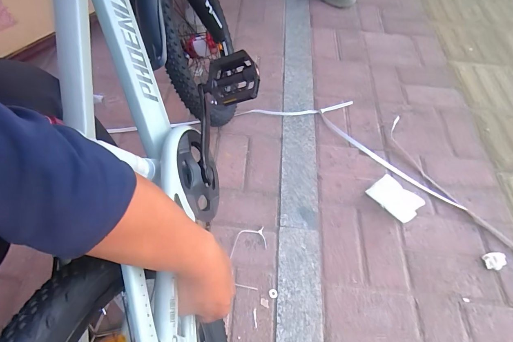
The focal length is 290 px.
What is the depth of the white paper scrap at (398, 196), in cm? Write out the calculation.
Endpoints: (375, 182), (416, 215)
Real size ≈ 13.8 cm
Apparent size = sqrt((416 - 375)^2 + (215 - 182)^2) = 53 px
Distance from the camera = focal length * real size / apparent size = 290 * 13.8 / 53 = 75.5 cm
